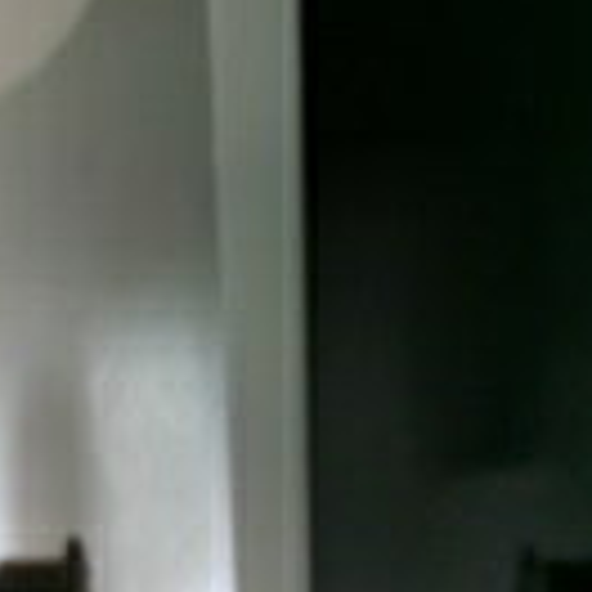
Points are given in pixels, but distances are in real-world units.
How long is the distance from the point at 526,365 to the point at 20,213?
7.4cm

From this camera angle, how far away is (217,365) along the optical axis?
103 millimetres

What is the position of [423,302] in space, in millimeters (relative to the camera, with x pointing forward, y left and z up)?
(103, -18, 0)

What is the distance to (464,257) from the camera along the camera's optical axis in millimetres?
102

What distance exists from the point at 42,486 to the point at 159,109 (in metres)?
0.037

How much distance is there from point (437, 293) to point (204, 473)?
1.47 inches

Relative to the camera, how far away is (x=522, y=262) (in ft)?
0.340

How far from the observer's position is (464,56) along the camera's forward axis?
0.096 m

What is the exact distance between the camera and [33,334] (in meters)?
0.099

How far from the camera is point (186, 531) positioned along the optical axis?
0.108 m

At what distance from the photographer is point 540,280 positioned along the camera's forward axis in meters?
0.104

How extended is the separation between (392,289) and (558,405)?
2.8cm

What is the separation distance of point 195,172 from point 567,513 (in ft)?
0.212

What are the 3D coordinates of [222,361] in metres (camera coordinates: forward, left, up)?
(0.102, 0.011, -0.005)

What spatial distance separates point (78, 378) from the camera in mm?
101

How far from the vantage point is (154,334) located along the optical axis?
10.1 cm

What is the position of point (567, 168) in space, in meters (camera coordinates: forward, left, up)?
(0.101, -0.038, 0.010)

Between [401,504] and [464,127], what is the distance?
3.4 centimetres
